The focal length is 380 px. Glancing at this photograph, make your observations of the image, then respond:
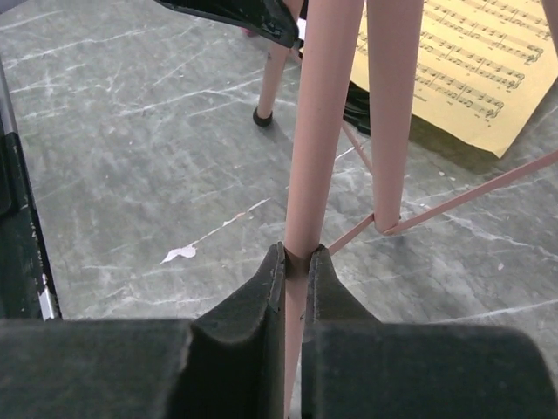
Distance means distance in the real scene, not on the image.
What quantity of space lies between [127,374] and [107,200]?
40.7 centimetres

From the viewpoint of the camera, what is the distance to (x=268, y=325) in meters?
0.075

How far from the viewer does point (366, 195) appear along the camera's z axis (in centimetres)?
33.5

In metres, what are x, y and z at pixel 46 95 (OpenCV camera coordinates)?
(-0.287, -0.142, 0.496)

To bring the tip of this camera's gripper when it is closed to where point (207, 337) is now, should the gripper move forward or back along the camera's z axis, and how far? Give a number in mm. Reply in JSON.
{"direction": "back", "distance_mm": 109}

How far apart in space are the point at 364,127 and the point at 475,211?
5.08 inches

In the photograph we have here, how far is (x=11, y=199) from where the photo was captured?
426 mm

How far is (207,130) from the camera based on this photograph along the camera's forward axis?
0.410 meters

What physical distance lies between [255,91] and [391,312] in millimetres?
271

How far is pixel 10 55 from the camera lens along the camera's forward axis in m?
0.549

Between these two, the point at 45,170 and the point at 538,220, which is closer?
the point at 538,220

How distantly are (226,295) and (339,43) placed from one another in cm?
26.8

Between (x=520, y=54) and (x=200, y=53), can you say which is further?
(x=200, y=53)

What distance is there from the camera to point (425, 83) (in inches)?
13.07

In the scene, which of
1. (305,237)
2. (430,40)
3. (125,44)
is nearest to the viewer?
(305,237)

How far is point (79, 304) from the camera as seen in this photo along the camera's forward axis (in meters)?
0.363

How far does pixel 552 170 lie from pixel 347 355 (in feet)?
1.175

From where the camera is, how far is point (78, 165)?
43.5cm

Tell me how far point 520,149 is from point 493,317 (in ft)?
0.501

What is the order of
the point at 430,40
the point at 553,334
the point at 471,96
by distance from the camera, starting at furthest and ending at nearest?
1. the point at 430,40
2. the point at 471,96
3. the point at 553,334

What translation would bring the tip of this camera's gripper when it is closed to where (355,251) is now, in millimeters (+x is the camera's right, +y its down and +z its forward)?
(56, 18, 168)

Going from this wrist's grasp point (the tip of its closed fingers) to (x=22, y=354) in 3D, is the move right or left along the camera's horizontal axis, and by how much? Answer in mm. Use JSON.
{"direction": "left", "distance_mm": 30}

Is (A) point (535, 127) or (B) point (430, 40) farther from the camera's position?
(B) point (430, 40)

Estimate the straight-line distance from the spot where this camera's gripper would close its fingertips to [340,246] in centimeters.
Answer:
17.8

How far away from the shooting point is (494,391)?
28 mm

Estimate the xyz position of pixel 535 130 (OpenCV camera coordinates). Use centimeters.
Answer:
(23.3, -7.2, 32.0)

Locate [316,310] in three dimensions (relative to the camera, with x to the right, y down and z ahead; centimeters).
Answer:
(0.8, 2.2, 8.2)
